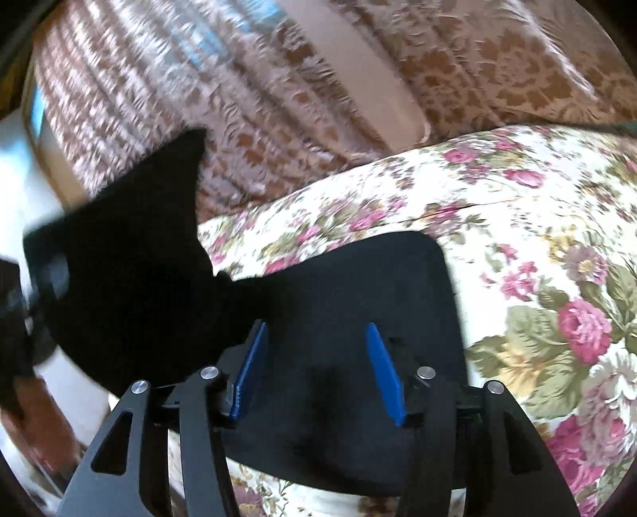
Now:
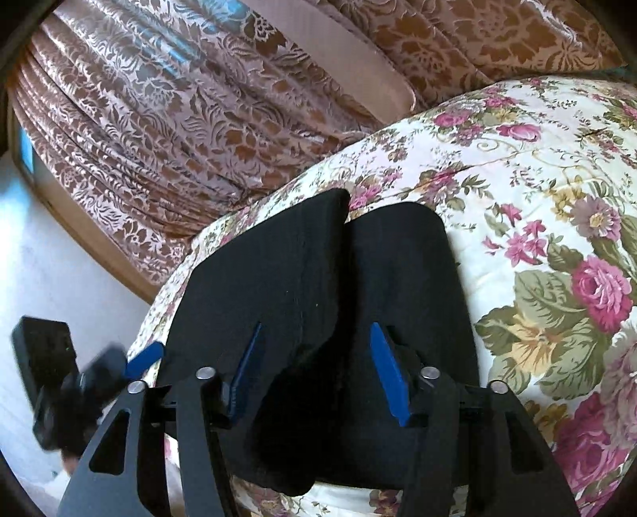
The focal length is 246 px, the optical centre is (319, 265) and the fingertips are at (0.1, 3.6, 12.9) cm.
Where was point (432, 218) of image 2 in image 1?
[434, 249]
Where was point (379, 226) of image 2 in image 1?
[382, 250]
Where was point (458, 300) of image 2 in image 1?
[453, 326]
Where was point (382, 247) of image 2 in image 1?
[383, 270]
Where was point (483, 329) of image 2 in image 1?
[474, 354]
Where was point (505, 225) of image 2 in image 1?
[500, 263]
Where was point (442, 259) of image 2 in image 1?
[440, 288]
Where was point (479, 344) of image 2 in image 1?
[470, 367]
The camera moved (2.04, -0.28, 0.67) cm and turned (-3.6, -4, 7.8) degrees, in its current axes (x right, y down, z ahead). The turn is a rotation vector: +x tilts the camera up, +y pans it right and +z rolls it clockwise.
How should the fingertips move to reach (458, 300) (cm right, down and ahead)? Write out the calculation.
Same point in image 1: (453, 326)
Lens distortion: too large to triangulate
Depth ≈ 12.1 cm
Right of the camera ≈ 7.8 cm
Down from the camera ≈ 1.9 cm
From the fingertips = (right, down, depth) − fingertips = (7.8, 1.9, 12.1) − (0.1, 3.6, 12.9) = (7.7, -1.7, -0.8) cm
Between the fingers? no
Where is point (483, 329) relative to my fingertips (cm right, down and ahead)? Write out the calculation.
Same point in image 1: (474, 354)
Lens distortion: too large to triangulate
Depth ≈ 12.1 cm
Right of the camera ≈ 9.9 cm
Down from the camera ≈ 3.9 cm
From the fingertips = (right, down, depth) − fingertips = (9.9, 3.9, 12.1) − (0.1, 3.6, 12.9) = (9.8, 0.3, -0.8) cm
Between the fingers? no
